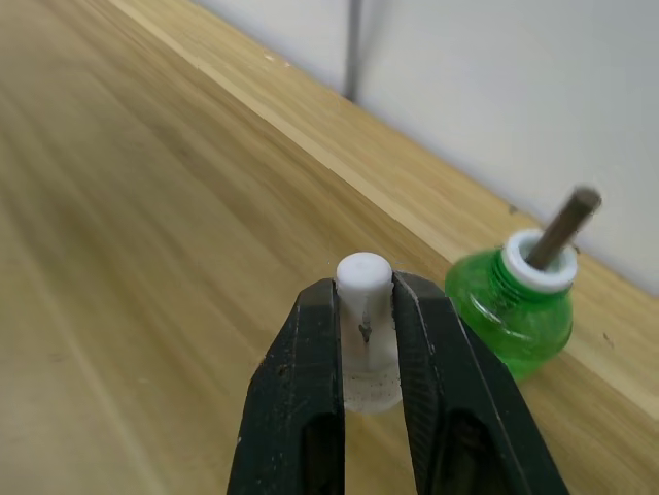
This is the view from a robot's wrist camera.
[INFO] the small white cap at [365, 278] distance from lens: 9.4 centimetres
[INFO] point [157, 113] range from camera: 26.3 centimetres
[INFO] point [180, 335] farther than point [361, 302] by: 6.9 centimetres
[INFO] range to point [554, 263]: 11.8 centimetres
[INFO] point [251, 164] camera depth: 23.7 centimetres
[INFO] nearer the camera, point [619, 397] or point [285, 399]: point [285, 399]
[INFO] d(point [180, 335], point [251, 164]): 11.3 centimetres
